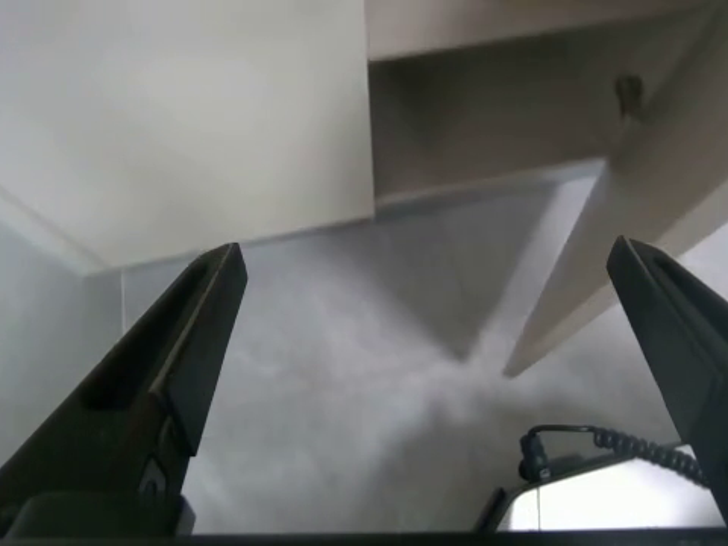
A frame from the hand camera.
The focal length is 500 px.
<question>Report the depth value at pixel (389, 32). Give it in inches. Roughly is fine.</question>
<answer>18 inches</answer>
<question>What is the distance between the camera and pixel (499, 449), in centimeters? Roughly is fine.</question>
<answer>75 centimeters</answer>
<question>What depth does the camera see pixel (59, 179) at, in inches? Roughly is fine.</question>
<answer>21 inches</answer>
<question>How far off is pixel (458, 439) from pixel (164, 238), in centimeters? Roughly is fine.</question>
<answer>53 centimeters</answer>
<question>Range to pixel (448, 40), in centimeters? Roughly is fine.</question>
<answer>47 centimeters</answer>
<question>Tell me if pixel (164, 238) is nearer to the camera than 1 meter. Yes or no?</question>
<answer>yes</answer>
